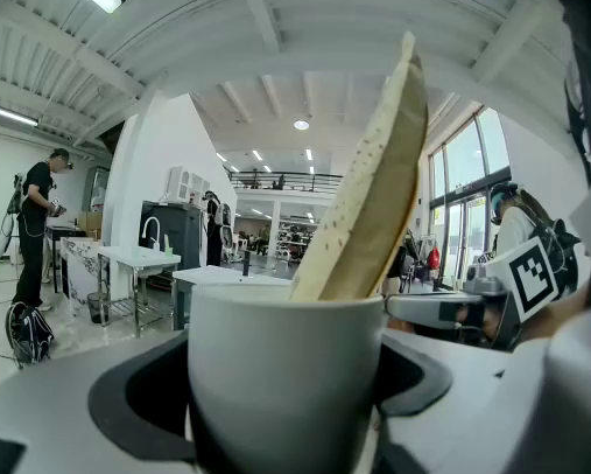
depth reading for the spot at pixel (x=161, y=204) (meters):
1.67
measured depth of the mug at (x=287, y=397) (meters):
0.05
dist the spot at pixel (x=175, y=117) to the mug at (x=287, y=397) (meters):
4.08
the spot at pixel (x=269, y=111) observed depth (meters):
6.32
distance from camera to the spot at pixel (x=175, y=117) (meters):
2.55
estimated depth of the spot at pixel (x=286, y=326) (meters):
0.05
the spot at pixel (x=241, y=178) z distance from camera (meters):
6.96
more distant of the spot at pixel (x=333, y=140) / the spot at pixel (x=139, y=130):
spot at pixel (x=333, y=140)
